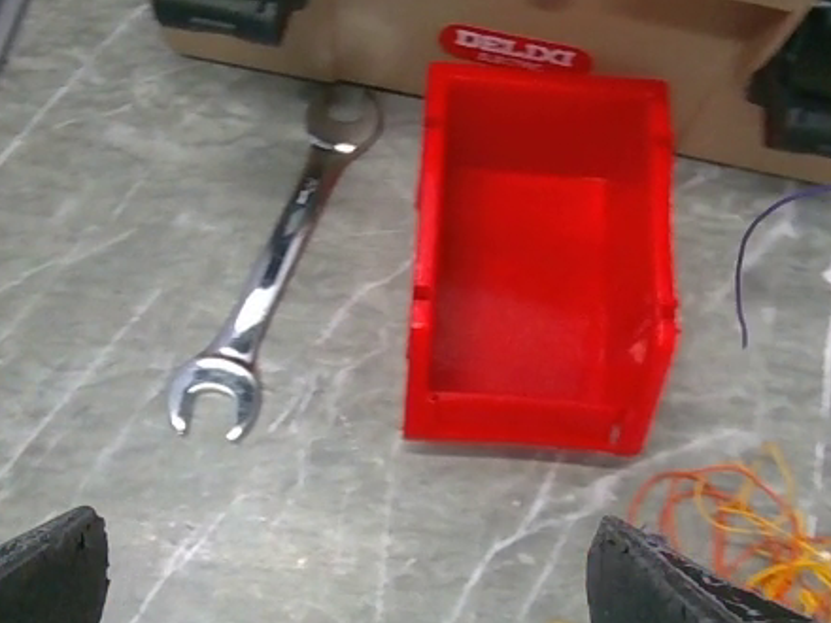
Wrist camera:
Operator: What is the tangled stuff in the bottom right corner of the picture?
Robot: Orange and yellow strands, like string or wire
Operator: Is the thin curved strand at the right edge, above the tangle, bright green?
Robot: No, that thin curved strand is purple.
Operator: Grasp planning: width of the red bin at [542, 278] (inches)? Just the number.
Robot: 4.7
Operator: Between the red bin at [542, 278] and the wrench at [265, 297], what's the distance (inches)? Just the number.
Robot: 6.1
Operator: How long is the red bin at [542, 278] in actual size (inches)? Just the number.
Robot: 7.4
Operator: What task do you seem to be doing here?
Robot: I seem to be getting ready to pick up a tool and put it in an open container.
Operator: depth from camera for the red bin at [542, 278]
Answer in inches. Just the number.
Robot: 18.0
